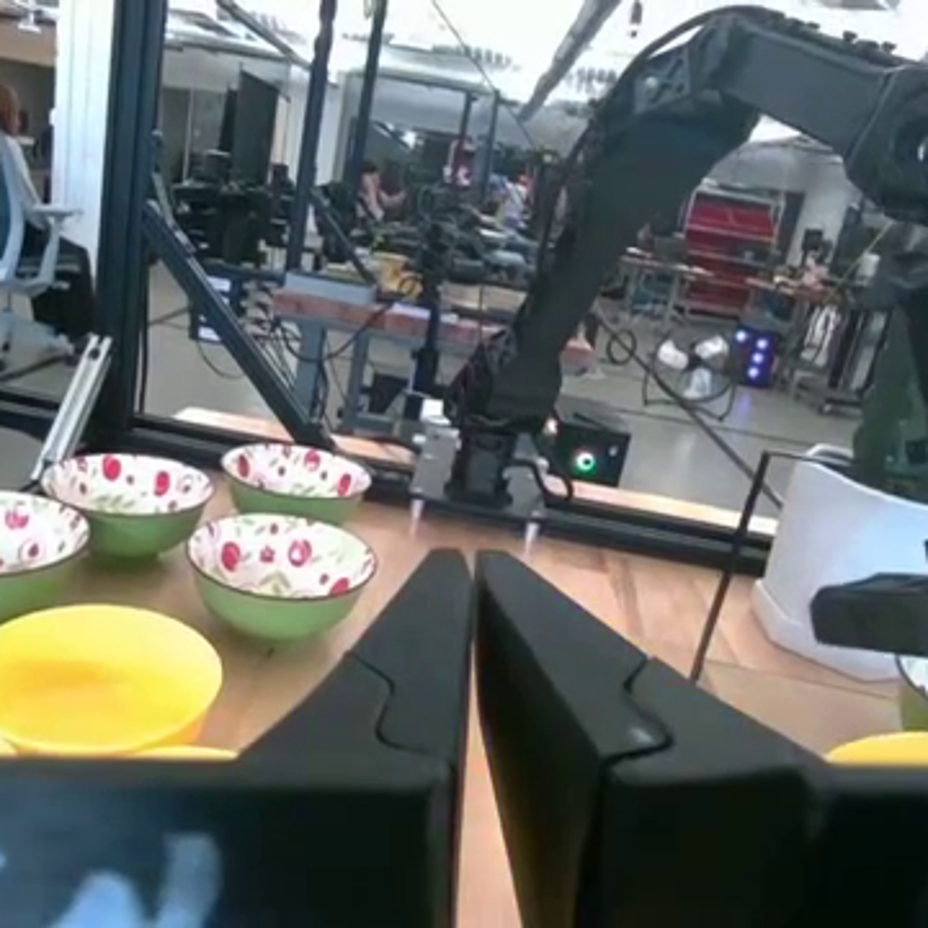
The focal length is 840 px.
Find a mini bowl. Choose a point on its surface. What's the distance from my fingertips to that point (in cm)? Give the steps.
Where the fingertips would meet: at (469, 597), depth ≈ 10.9 cm
Mini bowl: at (290, 478), depth ≈ 62.5 cm
Ahead = object depth - fingertip depth = 62.5 - 10.9 = 51.6 cm
Right of the fingertips ≈ -8.4 cm
Down from the fingertips ≈ -0.1 cm
Distance = √(ahead² + right² + down²) = √(51.6² + (-8.4)² + (-0.1)²) = 52.3 cm
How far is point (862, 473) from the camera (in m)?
0.55
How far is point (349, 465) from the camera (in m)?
0.64
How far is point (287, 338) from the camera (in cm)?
169.0
